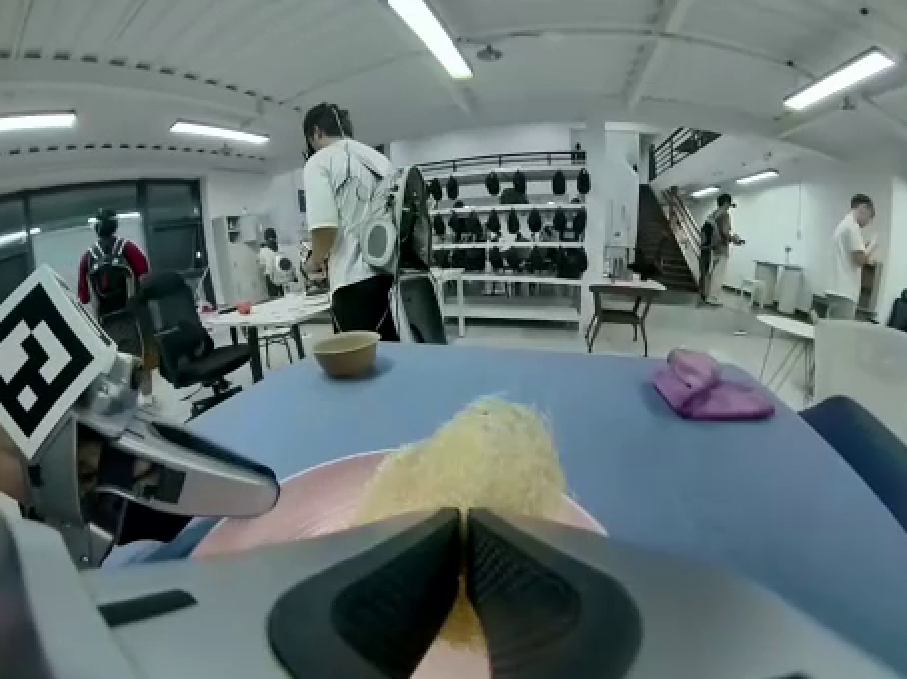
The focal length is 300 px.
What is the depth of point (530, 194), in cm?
296.6
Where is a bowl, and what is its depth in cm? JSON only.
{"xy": [346, 356], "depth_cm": 42.5}
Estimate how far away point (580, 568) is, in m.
0.064
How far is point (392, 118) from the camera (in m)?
3.100
